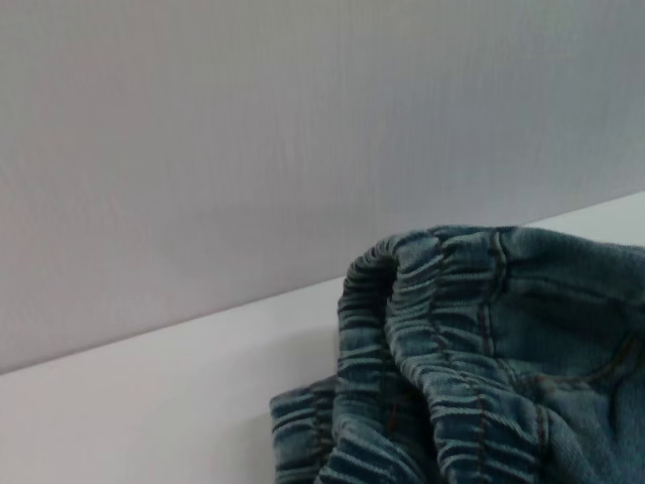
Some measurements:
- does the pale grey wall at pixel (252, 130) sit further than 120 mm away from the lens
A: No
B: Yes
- B
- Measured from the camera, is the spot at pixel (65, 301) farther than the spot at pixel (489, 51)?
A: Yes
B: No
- A
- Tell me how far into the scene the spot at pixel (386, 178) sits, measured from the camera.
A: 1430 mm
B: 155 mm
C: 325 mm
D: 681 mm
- C
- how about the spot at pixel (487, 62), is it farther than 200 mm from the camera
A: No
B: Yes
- B
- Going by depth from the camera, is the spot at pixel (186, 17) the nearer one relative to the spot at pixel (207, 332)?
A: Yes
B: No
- A
